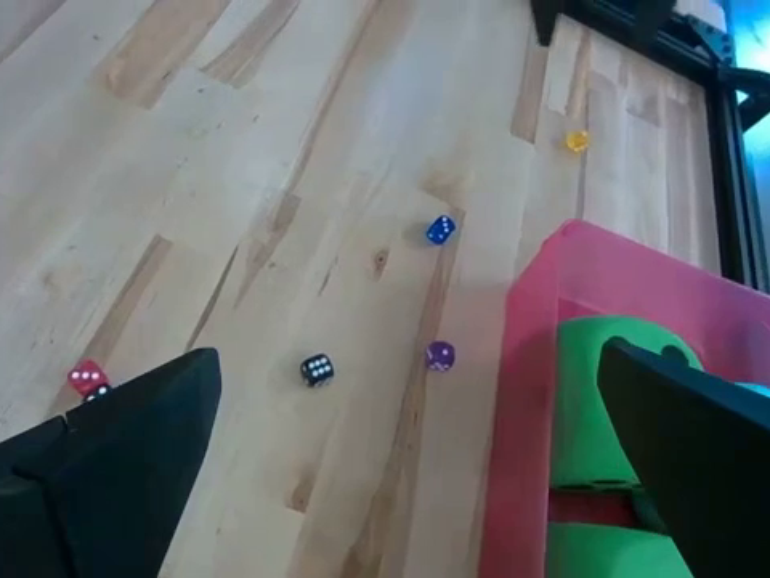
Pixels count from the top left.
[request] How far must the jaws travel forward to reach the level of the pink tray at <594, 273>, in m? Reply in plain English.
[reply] Depth-wise, along the approach, the pink tray at <594, 273> lies in front of the fingers by 0.227 metres.
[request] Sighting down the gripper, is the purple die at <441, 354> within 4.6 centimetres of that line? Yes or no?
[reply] No.
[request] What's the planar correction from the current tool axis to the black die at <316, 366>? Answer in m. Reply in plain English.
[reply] Aligning the claw with the black die at <316, 366> in the gripper frame takes 0.040 metres to the left and 0.081 metres down.
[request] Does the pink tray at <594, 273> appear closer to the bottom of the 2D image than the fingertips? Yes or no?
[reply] No.
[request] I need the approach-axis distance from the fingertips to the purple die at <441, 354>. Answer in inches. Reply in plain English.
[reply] Moving straight along its axis, the tool tip reaches the level of the purple die at <441, 354> after 7.0 inches.
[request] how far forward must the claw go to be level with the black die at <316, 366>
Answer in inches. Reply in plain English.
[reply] Depth-wise, along the approach, the black die at <316, 366> lies in front of the fingers by 5.9 inches.
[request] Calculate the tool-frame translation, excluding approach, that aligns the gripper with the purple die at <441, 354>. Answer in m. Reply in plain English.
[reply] To center the purple die at <441, 354> on the tool axis, the gripper moves 0.030 metres to the right and 0.088 metres down.
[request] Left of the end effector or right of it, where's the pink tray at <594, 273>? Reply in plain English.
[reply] The pink tray at <594, 273> is positioned to the gripper's right.
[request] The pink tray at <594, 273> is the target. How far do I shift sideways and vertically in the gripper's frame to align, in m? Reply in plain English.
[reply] The sideways and vertical offset from the gripper's axis to the pink tray at <594, 273> is 0.134 metres to the right and 0.055 metres down.
